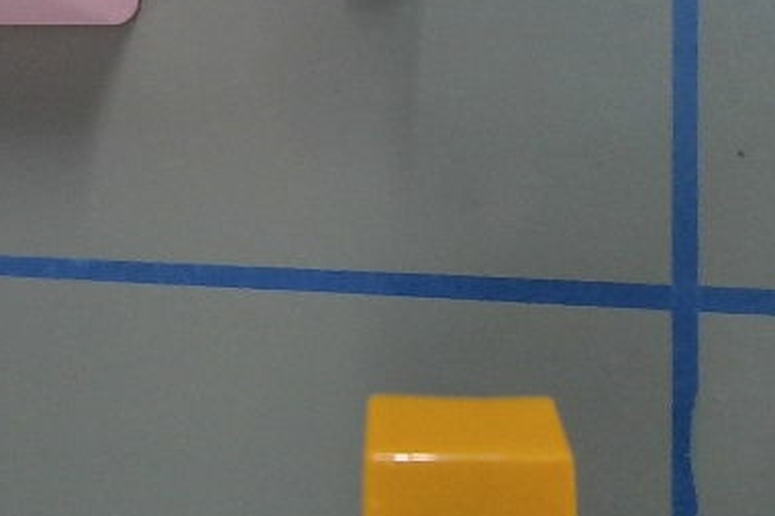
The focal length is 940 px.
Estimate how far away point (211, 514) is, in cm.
40.4
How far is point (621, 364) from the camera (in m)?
0.37
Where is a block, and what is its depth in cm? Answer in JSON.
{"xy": [470, 476], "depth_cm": 14.2}
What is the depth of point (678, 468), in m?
0.36
